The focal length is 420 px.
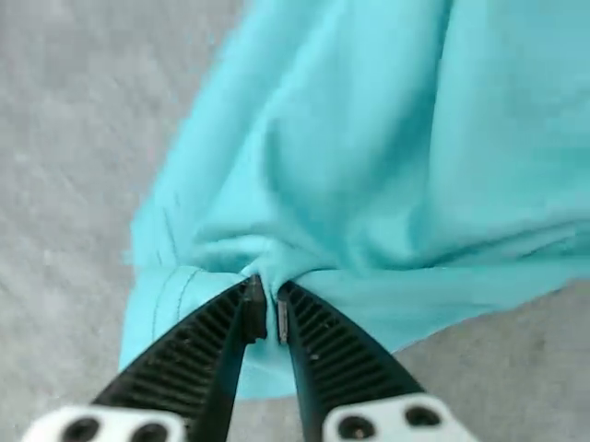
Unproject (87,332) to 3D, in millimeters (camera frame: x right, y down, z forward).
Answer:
(-90, 52, 191)

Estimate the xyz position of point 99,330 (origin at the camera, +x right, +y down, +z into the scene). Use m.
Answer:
(-0.084, 0.051, 0.191)

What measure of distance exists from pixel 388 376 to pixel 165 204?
4.22 inches

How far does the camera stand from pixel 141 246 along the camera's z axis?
173 mm

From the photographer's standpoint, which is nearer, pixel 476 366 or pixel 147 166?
pixel 147 166

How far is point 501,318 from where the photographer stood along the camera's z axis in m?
0.195

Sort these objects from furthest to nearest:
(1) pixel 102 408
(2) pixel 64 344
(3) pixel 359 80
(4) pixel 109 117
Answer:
(2) pixel 64 344, (4) pixel 109 117, (3) pixel 359 80, (1) pixel 102 408

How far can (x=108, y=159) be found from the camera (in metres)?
0.172

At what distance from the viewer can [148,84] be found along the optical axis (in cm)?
16.4

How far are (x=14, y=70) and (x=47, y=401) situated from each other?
0.489 feet

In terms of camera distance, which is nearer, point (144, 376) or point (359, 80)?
point (144, 376)

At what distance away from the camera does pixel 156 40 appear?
0.159 meters

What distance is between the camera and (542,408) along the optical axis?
20.8cm

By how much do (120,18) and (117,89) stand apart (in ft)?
0.084

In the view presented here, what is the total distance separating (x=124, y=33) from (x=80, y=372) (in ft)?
0.493

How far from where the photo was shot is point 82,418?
7.3 cm

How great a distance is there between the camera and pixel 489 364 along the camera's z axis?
201 millimetres

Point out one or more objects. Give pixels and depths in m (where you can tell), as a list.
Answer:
- teal shirt (369,157)
- grey bench (75,121): 0.167 m
